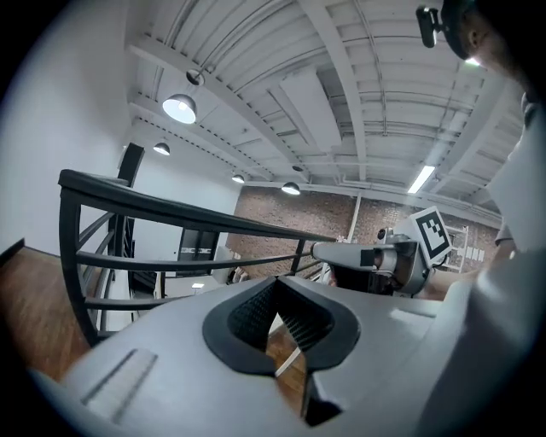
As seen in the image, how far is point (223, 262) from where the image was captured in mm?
580

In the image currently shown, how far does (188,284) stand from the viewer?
491.0cm

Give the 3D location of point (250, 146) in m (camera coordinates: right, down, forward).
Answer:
(-0.780, -2.240, 3.878)

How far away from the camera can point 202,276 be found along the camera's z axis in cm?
623.7

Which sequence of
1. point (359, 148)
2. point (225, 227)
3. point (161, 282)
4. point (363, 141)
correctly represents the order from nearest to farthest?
point (225, 227) < point (363, 141) < point (359, 148) < point (161, 282)

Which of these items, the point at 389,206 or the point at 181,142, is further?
the point at 181,142

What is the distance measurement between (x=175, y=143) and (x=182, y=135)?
1.706 feet

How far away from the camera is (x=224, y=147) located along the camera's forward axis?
3.917 m

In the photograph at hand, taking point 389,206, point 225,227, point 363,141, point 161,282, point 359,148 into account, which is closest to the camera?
point 225,227

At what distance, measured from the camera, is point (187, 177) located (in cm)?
468.5

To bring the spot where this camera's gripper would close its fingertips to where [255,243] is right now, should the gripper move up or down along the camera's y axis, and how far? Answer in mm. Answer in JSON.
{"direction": "down", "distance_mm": 1255}

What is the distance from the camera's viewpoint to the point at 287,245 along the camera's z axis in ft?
15.814

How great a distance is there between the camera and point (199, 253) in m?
6.045

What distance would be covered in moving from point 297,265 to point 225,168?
613.9 cm

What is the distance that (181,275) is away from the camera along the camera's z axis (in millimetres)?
5287

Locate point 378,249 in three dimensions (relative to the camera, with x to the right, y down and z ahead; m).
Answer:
(0.120, 0.040, 0.123)

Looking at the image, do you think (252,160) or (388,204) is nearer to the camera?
(388,204)

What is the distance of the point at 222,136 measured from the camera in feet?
11.745

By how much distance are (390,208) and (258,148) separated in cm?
449.4

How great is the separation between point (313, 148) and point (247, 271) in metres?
5.564

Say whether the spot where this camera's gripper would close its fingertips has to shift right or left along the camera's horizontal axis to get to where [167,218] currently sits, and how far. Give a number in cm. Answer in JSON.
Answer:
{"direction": "left", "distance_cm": 36.2}

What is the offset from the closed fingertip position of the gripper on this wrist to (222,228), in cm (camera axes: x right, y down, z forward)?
(-23.3, 0.4, 42.3)

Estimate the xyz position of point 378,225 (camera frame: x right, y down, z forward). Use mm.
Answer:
(3043, 313, 3181)

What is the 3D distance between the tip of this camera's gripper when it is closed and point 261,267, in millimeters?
5645

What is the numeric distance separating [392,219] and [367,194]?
107.0 centimetres

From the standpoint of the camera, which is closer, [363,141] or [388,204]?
[363,141]

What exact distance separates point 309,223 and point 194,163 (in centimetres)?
527.4
